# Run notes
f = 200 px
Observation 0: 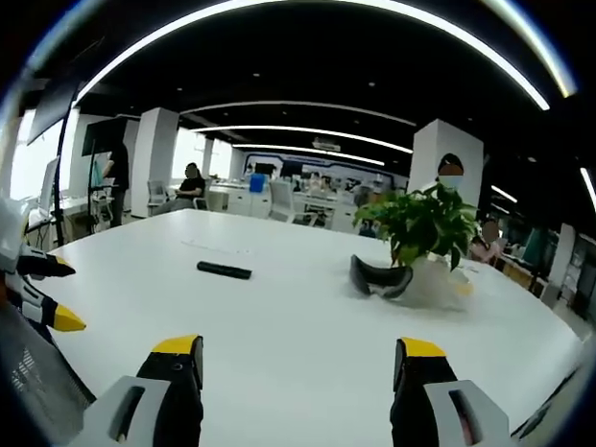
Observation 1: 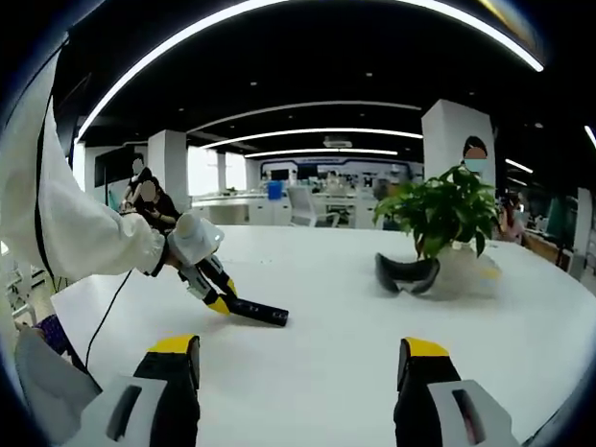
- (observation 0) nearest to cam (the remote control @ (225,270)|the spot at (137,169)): The remote control @ (225,270)
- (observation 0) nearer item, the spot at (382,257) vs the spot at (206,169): The spot at (382,257)
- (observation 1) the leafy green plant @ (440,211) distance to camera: 37.1 centimeters
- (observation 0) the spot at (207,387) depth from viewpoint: 16.8 centimeters
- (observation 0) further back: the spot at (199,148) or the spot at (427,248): The spot at (199,148)
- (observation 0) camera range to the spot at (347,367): 23.4 centimeters
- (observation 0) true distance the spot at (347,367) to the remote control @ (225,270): 36.5 centimeters
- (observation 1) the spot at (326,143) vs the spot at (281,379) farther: The spot at (326,143)
